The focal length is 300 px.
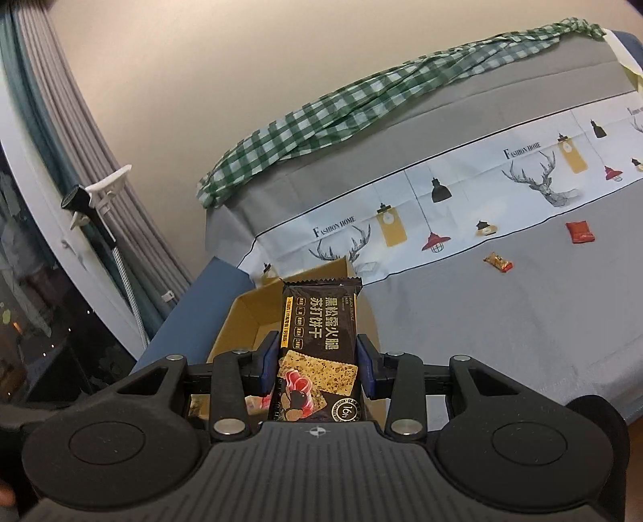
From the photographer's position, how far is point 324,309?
13.5cm

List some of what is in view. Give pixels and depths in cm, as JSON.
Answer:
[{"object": "cracker pack", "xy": [318, 353], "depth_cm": 12.0}]

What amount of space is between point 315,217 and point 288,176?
0.480 ft

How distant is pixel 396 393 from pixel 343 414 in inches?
1.43

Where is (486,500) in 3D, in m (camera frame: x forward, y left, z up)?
(0.032, -0.028, -0.038)

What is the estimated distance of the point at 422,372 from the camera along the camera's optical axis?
0.274 feet

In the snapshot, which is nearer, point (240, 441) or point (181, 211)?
point (240, 441)

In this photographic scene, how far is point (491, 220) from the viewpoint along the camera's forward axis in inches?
26.47

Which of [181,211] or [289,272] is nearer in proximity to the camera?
[289,272]

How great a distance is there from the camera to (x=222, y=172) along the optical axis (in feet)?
2.862

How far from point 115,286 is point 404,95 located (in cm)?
123.2

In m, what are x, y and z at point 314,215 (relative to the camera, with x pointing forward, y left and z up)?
(0.880, 0.012, 0.159)

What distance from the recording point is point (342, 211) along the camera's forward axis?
0.862 metres

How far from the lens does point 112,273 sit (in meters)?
0.989

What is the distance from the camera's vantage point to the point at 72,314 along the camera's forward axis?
1.117 metres

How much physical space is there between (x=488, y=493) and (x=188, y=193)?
1.254 meters

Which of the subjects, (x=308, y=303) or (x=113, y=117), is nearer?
(x=308, y=303)

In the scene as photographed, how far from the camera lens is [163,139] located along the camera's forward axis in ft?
3.300
